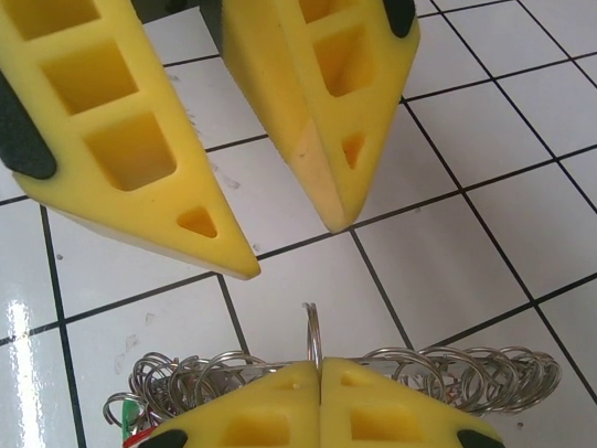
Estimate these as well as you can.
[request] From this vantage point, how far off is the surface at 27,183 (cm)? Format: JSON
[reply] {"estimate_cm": 6.4}
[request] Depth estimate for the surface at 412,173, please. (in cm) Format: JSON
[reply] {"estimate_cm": 34.9}
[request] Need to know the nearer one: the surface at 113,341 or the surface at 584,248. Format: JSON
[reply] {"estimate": "surface at 113,341"}
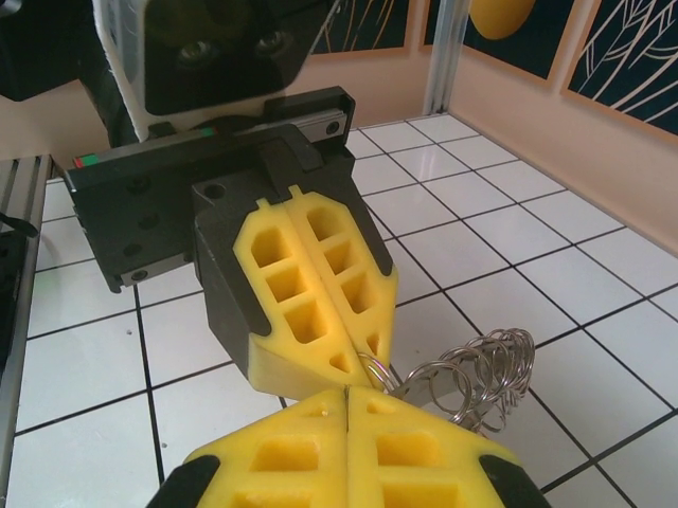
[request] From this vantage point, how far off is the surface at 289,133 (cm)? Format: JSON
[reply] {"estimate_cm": 13.7}
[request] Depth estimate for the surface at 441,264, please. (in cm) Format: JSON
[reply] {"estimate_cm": 48.5}
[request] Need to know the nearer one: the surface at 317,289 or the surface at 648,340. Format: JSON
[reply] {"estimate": "surface at 317,289"}
